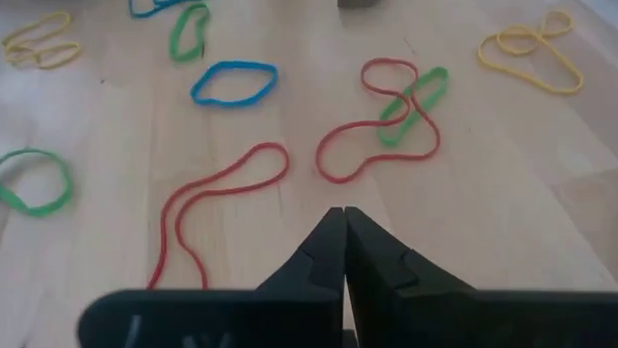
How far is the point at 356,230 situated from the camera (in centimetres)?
8.7

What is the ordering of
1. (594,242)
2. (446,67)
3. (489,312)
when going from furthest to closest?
(446,67) > (594,242) > (489,312)

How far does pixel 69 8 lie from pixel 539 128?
0.46m

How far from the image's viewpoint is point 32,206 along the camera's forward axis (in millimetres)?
221

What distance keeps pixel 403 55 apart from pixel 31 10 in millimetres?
399

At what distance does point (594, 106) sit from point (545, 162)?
61 mm

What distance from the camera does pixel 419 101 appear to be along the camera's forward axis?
232 mm

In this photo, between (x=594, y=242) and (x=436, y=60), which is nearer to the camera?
(x=594, y=242)

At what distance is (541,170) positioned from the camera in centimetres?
19.4

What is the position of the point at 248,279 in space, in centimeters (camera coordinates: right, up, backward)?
(-3.3, -5.7, -17.9)

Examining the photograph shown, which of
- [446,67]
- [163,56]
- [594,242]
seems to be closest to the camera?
[594,242]

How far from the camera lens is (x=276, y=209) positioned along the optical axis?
0.20m

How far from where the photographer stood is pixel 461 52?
0.833 feet

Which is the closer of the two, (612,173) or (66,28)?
(612,173)

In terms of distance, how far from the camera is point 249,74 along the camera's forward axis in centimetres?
26.6

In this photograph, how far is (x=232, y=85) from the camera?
0.860 feet

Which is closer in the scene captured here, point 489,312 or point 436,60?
point 489,312

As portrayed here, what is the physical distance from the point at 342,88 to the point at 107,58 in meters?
0.22

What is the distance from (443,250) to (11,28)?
459mm

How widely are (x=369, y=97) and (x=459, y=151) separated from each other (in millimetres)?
73

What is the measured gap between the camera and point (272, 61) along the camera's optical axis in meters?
0.27

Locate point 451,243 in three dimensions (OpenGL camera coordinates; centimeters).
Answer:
(7.8, -3.8, -17.7)

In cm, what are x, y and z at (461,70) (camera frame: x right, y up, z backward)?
(11.5, 7.8, -24.4)
